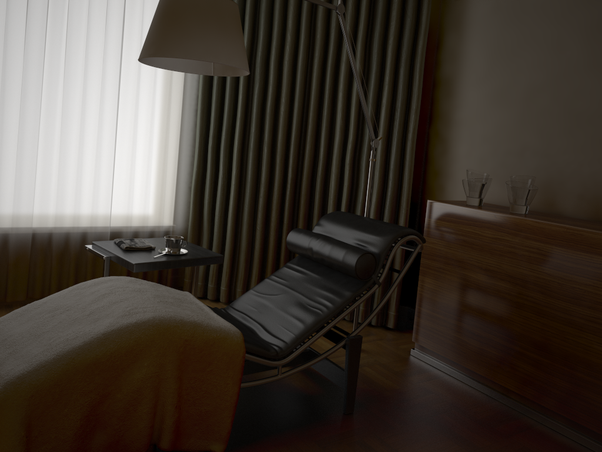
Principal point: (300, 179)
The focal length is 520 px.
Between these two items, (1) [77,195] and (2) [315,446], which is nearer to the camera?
(2) [315,446]

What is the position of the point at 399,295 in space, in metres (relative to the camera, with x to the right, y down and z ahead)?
(0.63, 0.75, 3.33)

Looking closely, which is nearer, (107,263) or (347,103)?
(107,263)

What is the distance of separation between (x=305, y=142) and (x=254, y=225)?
0.67 m

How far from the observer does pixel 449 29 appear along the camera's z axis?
3.39 m

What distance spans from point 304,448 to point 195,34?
1607mm

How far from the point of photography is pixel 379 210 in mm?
3370

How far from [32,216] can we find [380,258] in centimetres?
215

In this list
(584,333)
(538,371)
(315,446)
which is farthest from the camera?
(538,371)

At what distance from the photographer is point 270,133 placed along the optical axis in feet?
11.4

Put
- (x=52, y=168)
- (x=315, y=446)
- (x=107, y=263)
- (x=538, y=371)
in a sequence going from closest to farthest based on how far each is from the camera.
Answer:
(x=315, y=446)
(x=538, y=371)
(x=107, y=263)
(x=52, y=168)

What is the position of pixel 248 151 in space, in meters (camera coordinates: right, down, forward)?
(-0.36, -0.19, 3.53)

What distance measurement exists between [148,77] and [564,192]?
8.61 ft

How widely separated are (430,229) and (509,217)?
50 cm

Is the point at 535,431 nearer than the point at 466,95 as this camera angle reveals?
Yes

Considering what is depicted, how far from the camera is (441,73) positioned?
135 inches

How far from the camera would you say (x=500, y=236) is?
2.52m

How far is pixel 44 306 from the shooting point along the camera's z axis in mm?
1964

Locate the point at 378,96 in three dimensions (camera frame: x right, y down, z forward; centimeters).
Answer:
(51, -55, 342)

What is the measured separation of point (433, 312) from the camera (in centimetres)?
284

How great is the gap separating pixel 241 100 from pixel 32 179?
1.37m

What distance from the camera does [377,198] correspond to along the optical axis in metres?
3.35

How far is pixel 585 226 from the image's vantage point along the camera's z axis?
2277 millimetres
